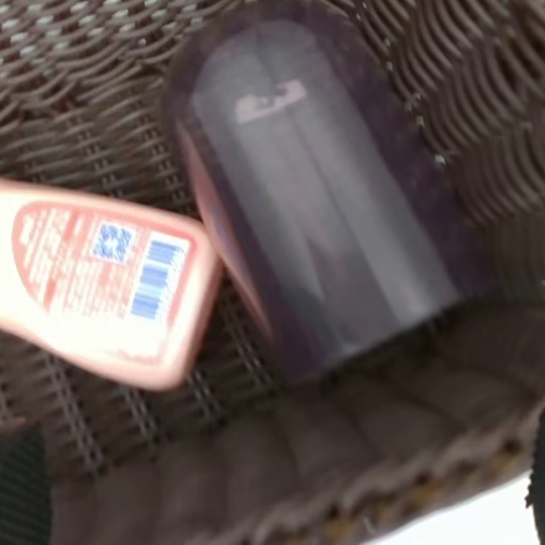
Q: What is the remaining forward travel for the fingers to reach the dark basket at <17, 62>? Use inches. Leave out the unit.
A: 5.5
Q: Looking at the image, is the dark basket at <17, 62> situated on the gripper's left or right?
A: left
